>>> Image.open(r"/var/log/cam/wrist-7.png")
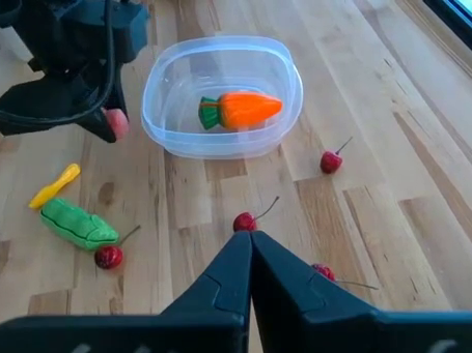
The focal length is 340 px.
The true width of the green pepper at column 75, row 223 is 1.3 inches.
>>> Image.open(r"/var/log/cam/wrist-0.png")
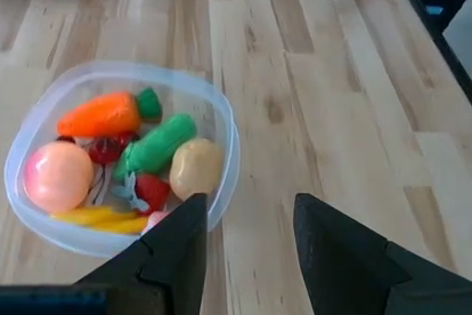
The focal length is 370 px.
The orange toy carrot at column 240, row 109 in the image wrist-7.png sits 14.9 inches from the camera.
